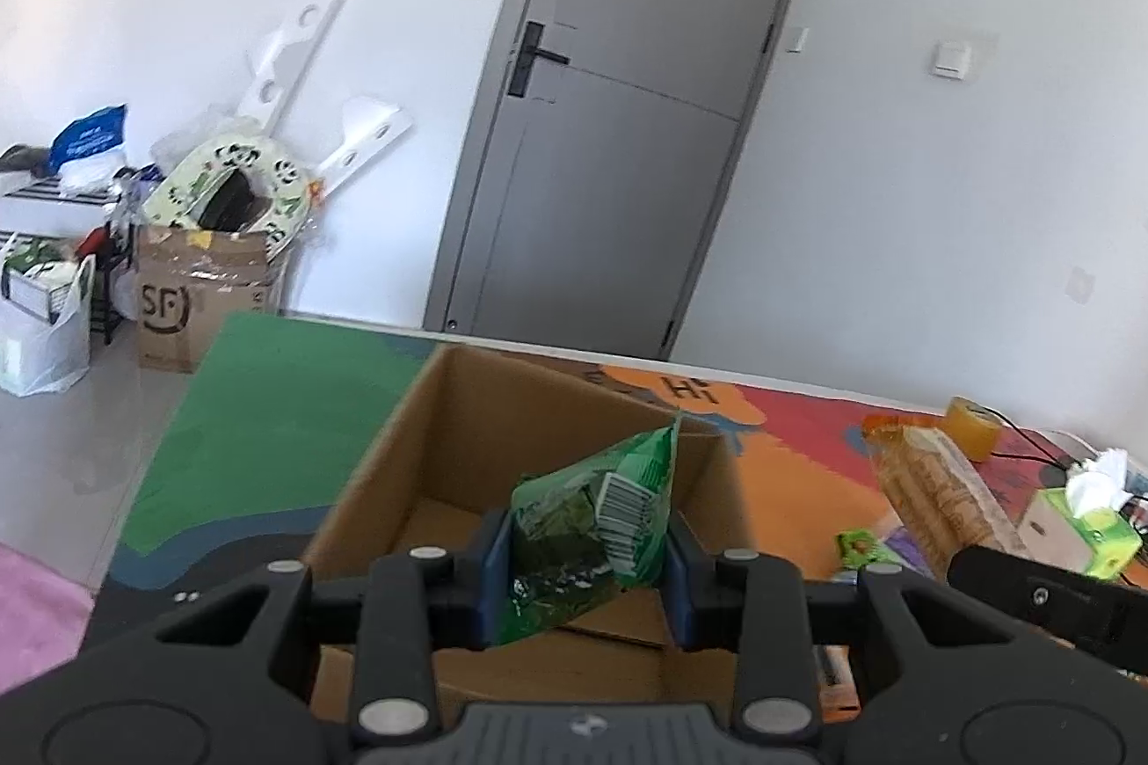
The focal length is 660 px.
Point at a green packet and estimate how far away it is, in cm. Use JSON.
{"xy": [590, 522], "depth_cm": 12.3}
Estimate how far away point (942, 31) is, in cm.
119.1
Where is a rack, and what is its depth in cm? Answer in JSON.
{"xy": [38, 189], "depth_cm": 129.5}
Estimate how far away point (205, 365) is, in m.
0.41
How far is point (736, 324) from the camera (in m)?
1.91
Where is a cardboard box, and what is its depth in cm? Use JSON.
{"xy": [483, 419], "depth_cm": 33.1}
